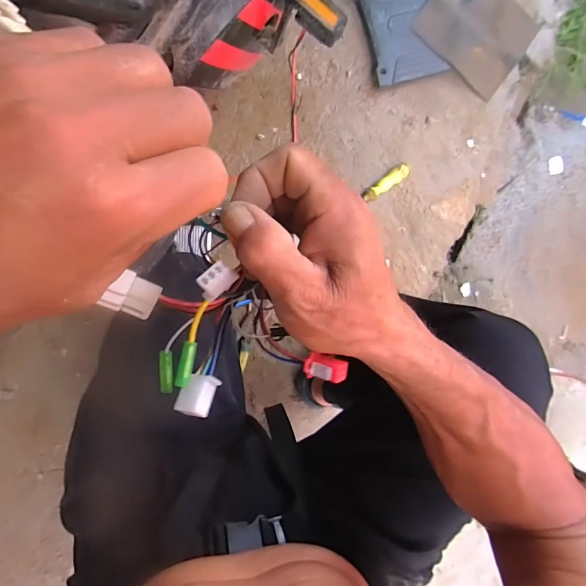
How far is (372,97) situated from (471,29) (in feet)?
0.87

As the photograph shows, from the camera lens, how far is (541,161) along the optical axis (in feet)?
3.50

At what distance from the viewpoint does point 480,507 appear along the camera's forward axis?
296mm

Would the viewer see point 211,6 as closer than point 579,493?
No

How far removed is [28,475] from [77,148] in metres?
0.87

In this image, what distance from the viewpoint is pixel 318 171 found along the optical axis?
0.18 meters

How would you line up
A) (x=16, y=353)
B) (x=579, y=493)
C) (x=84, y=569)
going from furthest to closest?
(x=16, y=353) > (x=84, y=569) > (x=579, y=493)

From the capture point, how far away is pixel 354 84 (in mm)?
769

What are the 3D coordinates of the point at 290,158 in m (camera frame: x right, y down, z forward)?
(-0.001, -0.066, 0.183)

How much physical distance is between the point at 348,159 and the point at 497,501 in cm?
66.1

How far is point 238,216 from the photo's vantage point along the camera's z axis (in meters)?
0.18

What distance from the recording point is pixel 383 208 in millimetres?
805

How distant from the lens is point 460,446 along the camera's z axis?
272 millimetres

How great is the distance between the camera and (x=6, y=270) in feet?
0.37

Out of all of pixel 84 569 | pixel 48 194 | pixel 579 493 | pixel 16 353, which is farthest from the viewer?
pixel 16 353

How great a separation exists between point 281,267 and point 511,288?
1.12 m

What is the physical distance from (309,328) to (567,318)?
1.25 m

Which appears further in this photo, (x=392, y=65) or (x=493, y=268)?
(x=493, y=268)

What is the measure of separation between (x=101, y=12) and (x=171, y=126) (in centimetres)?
18.7

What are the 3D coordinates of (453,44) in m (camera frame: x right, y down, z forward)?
(0.351, -0.541, 0.783)

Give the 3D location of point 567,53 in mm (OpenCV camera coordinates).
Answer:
(896, -782, 1161)

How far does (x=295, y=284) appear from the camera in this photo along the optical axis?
179 millimetres

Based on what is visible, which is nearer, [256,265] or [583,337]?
[256,265]
